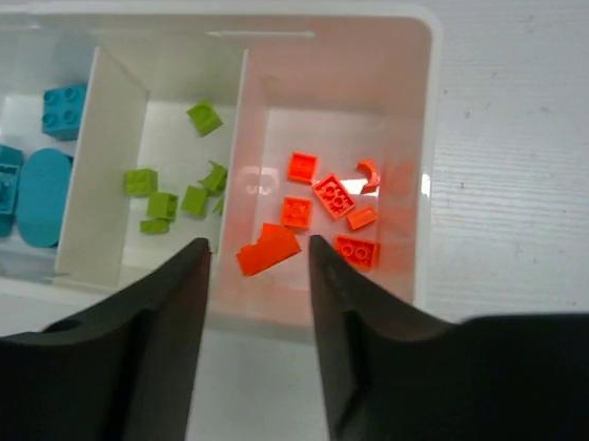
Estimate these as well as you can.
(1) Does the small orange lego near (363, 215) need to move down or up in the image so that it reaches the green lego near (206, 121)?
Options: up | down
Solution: up
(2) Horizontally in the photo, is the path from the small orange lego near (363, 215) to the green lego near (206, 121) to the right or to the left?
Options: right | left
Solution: left
